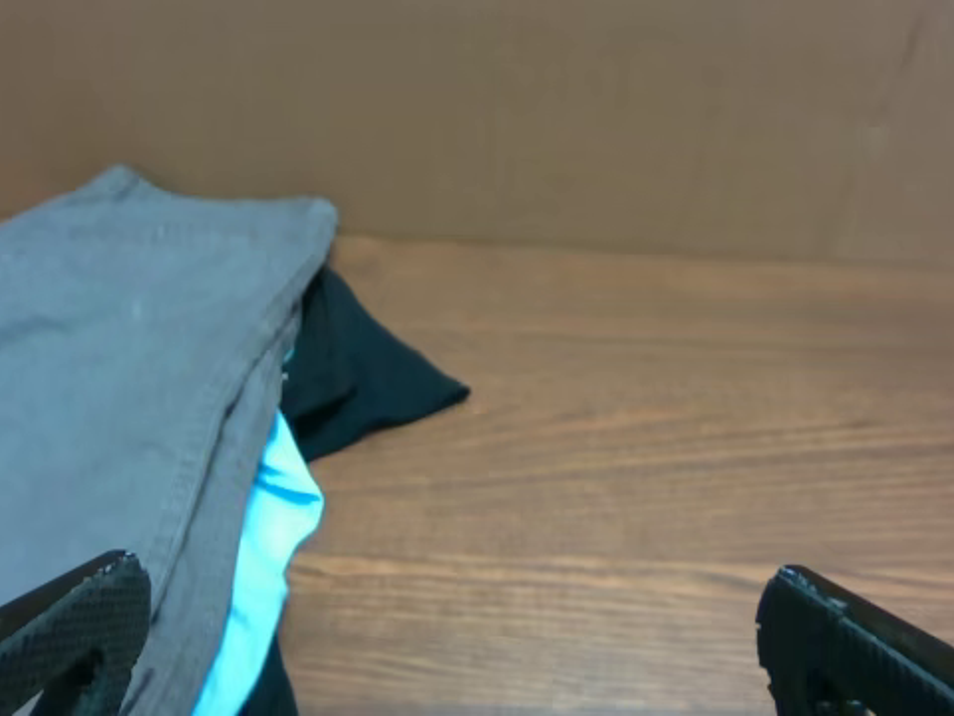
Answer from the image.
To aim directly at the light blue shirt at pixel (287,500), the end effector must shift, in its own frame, down.
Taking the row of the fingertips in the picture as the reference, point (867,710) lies below it.
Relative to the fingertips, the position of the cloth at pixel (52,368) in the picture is higher.
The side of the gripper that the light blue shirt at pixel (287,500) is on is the left.
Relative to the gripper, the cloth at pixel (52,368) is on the left.
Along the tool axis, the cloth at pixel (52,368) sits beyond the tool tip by 229 mm.
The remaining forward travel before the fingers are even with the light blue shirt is 186 mm.
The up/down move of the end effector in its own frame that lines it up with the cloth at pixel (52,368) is 80 mm down.
